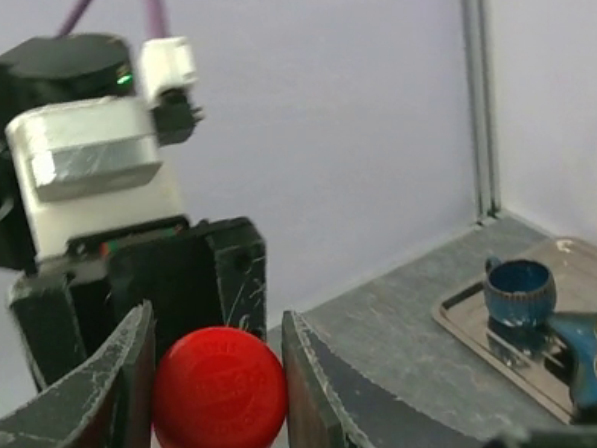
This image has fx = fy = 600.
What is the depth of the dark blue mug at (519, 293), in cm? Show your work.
Real size ≈ 8.9 cm
Opposite edges: (517, 325), (523, 259)
Size in the image = √((523 − 517)² + (325 − 259)²) = 66 px
Depth = focal length × real size ÷ size in the image = 600 × 8.9 ÷ 66 = 80.9 cm
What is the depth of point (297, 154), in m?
0.885
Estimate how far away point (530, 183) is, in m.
0.932
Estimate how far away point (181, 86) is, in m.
0.205
